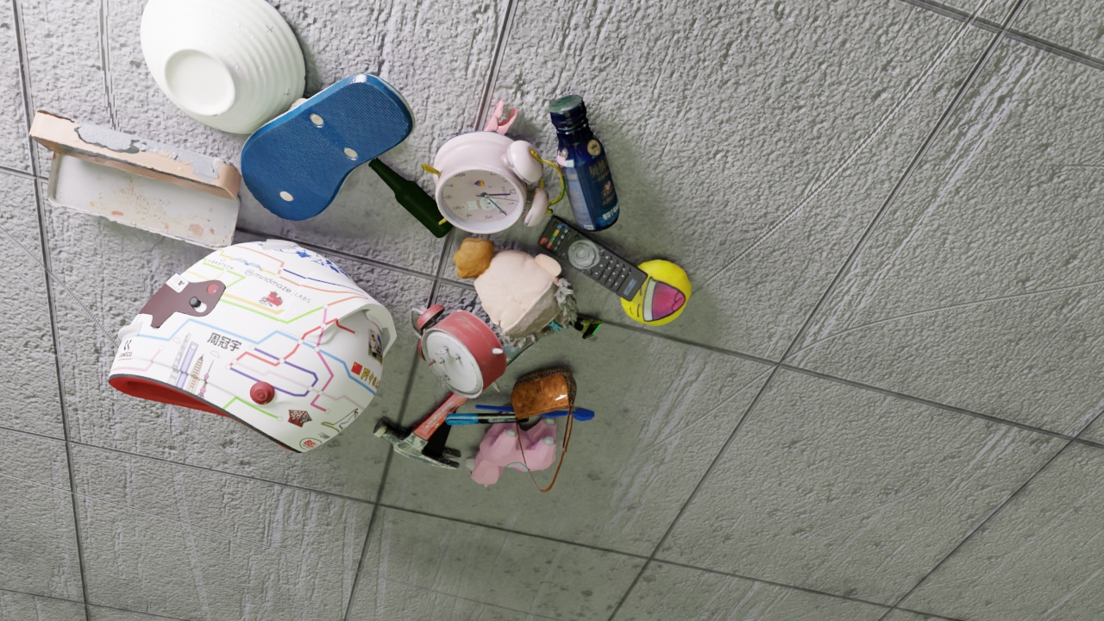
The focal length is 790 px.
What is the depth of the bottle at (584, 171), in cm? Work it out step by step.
Endpoints: (560, 97), (605, 229)
Real span: about 16.0 cm
Span in the image = sqrt((605 - 560)^2 + (229 - 97)^2) = 139 px
Distance from the camera = focal length * real span / span in the image = 790 * 16.0 / 139 = 90.9 cm
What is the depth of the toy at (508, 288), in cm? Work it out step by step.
Endpoints: (457, 271), (562, 271)
Real span: about 13.3 cm
Span in the image = 562 - 457 = 105 px
Distance from the camera = focal length * real span / span in the image = 790 * 13.3 / 105 = 100.1 cm
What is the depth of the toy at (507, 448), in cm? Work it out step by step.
Endpoints: (467, 462), (557, 435)
Real span: about 14.3 cm
Span in the image = sqrt((557 - 467)^2 + (462 - 435)^2) = 94 px
Distance from the camera = focal length * real span / span in the image = 790 * 14.3 / 94 = 120.2 cm
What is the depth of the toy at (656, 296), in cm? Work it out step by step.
Endpoints: (673, 262), (642, 324)
Real span: about 8.9 cm
Span in the image = sqrt((673 - 642)^2 + (324 - 262)^2) = 69 px
Distance from the camera = focal length * real span / span in the image = 790 * 8.9 / 69 = 101.9 cm
